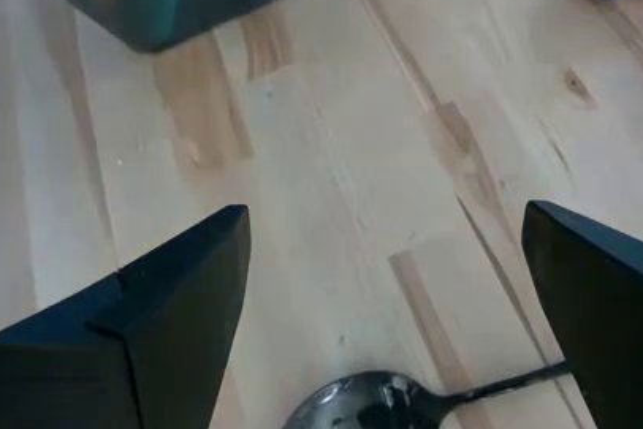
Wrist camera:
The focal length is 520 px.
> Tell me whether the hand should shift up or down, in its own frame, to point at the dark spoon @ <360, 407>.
Down.
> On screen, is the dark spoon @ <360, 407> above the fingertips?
No.
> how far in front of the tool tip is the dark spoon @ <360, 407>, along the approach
About 6.0 cm.
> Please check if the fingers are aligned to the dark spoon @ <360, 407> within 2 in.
No.
